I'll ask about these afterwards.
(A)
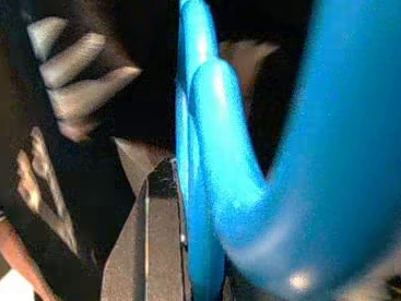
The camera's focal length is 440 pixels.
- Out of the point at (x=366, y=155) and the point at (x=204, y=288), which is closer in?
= point at (x=366, y=155)
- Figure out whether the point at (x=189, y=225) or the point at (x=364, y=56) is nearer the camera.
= point at (x=364, y=56)
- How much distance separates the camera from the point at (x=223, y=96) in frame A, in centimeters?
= 6.6
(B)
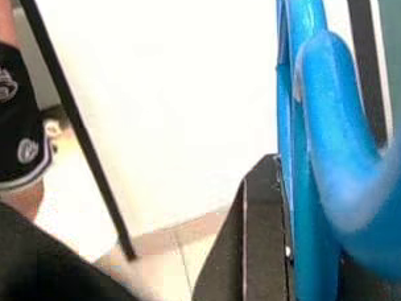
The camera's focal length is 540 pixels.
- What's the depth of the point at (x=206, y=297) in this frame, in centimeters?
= 7.4
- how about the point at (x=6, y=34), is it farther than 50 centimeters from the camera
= Yes
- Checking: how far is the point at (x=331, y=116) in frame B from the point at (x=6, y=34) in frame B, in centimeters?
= 121.9
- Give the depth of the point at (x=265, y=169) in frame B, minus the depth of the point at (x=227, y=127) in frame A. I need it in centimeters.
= 2.7
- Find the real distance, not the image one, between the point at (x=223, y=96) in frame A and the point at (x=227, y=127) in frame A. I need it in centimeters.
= 0.7
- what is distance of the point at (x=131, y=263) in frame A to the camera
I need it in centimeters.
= 7.2
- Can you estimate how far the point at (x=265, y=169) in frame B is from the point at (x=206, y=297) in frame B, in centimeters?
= 2.5
